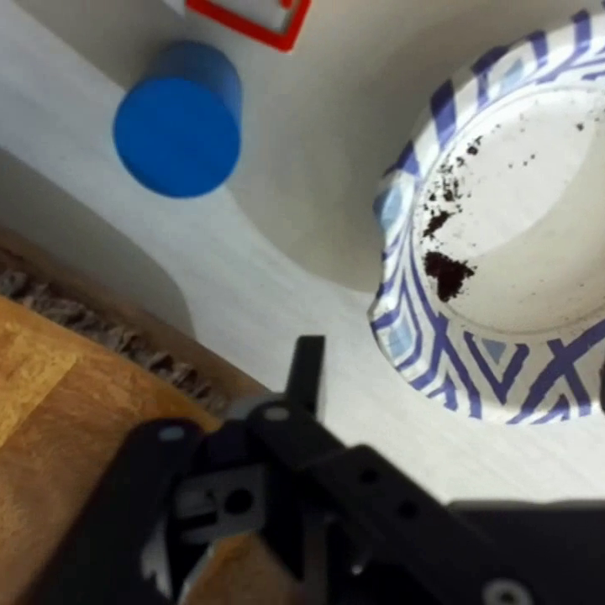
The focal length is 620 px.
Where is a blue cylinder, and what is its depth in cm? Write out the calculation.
Location: (179, 110)
Opposite edges: (115, 116), (240, 121)
Span in the image = sqrt((240 - 115)^2 + (121 - 116)^2) = 125 px
True span: about 2.9 cm
Depth = focal length * true span / span in the image = 620 * 2.9 / 125 = 14.4 cm
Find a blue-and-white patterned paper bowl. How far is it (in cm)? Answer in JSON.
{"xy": [497, 349], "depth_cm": 25.3}
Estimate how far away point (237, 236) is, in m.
0.23
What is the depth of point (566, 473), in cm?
32.4
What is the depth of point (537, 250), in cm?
25.0
